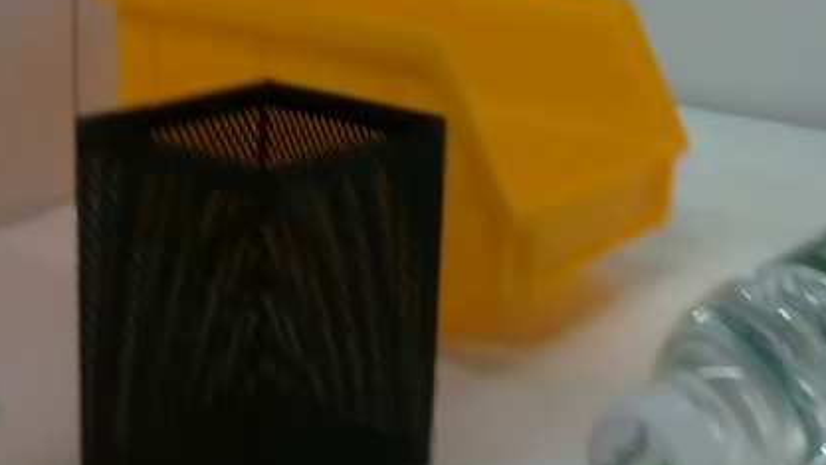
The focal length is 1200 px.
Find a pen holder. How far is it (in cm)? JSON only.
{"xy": [262, 218], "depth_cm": 28.4}
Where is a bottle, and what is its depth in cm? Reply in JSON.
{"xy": [791, 361], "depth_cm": 34.4}
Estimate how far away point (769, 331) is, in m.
0.348
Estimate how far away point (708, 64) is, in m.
0.846
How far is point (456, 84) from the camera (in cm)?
40.6
